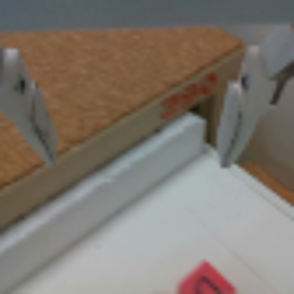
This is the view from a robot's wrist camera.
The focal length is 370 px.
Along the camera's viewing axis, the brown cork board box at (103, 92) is 34.3 centimeters out.
